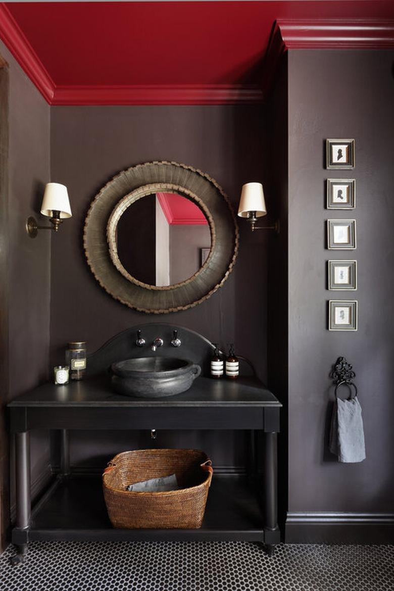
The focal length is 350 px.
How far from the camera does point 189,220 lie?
7.70 ft

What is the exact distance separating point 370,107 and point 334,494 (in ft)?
6.89

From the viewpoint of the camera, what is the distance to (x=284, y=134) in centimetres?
197

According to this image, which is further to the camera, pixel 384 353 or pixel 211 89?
pixel 211 89

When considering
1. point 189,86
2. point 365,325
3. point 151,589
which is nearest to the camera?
point 151,589

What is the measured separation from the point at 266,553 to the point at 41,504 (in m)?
1.27

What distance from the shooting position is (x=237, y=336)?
7.79 ft

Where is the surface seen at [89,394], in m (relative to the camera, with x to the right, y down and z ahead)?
(-0.57, 0.53, 1.87)

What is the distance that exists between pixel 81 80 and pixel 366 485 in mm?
2968

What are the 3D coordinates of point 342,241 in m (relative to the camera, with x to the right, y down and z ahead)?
(0.79, -0.29, 1.88)

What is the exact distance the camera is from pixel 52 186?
6.82 feet

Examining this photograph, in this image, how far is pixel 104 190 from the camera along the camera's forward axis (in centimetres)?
234

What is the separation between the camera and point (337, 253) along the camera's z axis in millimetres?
1892

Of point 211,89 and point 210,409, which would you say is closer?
point 210,409

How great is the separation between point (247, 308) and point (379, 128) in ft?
4.20

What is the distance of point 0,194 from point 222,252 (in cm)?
133

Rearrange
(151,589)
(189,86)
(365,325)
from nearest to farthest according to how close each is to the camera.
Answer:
1. (151,589)
2. (365,325)
3. (189,86)

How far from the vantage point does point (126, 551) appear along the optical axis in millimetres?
1815

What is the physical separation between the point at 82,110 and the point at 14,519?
2.53 meters

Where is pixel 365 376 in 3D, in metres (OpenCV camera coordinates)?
(0.91, 0.44, 1.89)

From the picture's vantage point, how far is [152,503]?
5.72ft

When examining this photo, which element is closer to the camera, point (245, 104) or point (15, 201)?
point (15, 201)

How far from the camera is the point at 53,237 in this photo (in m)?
2.40
